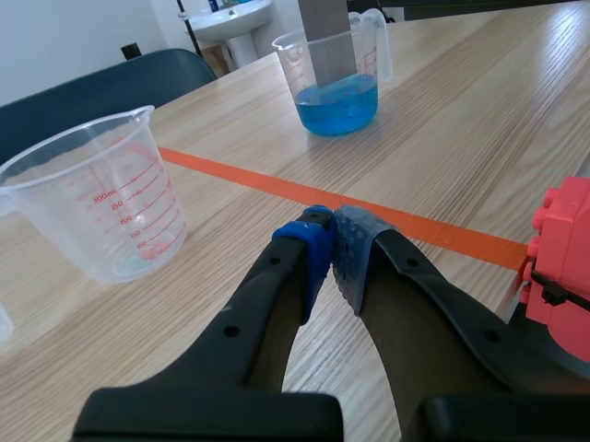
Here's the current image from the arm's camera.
How far is the red block from where the picture was taken in cm? Don't guess: give 'N/A' if it isn't shown.
=> 14.6 cm.
